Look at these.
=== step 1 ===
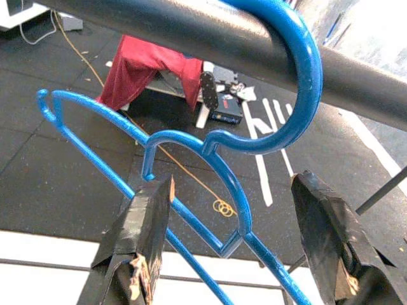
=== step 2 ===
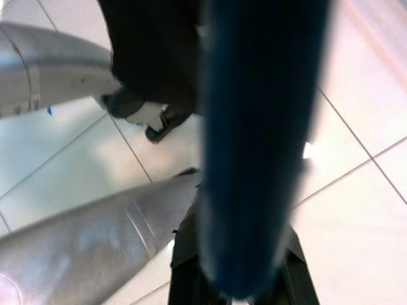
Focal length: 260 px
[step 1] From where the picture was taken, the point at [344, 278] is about 6.5 centimetres away.
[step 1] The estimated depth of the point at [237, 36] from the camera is 7.9 centimetres.
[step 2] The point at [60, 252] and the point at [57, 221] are 2.9 centimetres apart.
